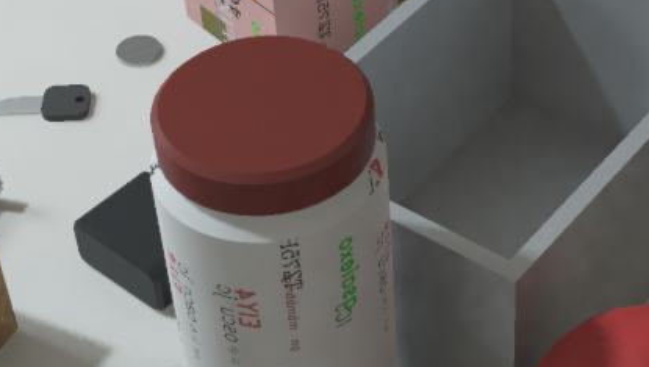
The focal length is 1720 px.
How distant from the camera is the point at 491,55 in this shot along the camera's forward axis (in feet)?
2.088

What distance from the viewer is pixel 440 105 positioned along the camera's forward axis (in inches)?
24.38

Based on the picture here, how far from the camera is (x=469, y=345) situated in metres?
0.519

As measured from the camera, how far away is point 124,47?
0.701 meters

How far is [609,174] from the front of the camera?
20.25 inches

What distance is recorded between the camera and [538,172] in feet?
2.073

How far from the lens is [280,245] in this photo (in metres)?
0.436
